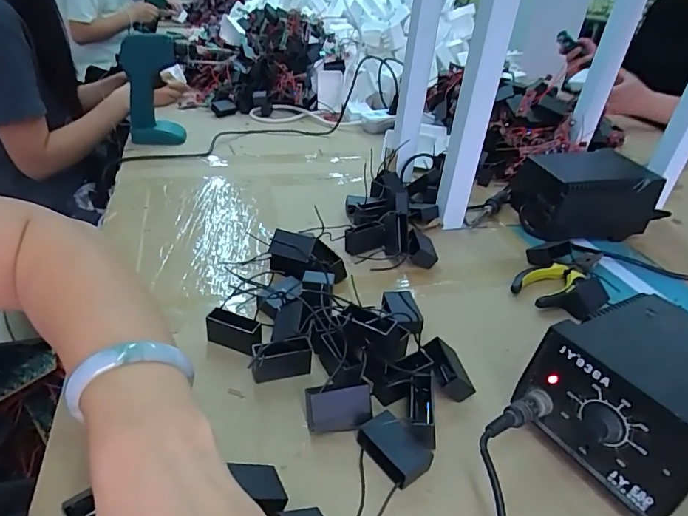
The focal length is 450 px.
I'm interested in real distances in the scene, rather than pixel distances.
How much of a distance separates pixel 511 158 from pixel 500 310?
366 mm

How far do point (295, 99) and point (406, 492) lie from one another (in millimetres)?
867

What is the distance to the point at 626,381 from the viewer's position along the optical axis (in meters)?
0.29

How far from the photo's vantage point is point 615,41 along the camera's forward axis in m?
0.73

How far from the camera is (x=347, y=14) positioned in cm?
119.9

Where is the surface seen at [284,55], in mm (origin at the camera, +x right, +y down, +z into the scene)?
(-138, -462, 1035)

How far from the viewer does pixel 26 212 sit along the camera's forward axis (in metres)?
0.28

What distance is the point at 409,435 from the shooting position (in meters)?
0.33

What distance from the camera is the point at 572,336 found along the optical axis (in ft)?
1.05

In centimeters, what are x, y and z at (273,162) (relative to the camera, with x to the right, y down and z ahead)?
(-12.1, -16.2, 76.5)

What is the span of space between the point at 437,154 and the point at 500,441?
1.796 ft

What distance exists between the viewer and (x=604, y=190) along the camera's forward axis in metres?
0.59

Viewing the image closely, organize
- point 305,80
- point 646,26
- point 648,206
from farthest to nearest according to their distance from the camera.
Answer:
point 646,26 > point 305,80 > point 648,206

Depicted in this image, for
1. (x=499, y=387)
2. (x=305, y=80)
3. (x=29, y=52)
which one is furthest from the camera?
(x=305, y=80)

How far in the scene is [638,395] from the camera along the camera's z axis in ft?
0.94

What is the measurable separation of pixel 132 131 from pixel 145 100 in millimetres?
61

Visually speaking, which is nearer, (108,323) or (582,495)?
(108,323)

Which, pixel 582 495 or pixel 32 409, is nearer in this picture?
pixel 582 495

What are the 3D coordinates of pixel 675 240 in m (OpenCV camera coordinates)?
(0.480, -0.025, 0.678)

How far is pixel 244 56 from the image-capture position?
1.05 m

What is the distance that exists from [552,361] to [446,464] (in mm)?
107

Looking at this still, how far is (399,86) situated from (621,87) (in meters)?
0.53

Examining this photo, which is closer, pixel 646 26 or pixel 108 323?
pixel 108 323
